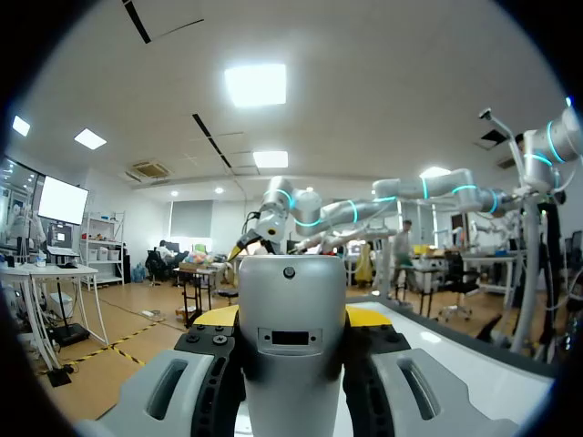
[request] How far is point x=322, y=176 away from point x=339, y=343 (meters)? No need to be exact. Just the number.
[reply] 4.3
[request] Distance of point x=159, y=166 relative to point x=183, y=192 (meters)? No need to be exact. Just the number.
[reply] 1.5
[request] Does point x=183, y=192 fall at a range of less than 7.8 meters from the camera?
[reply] yes
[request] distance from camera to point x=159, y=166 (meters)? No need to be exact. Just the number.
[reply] 3.1
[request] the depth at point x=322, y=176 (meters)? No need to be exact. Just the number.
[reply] 4.1
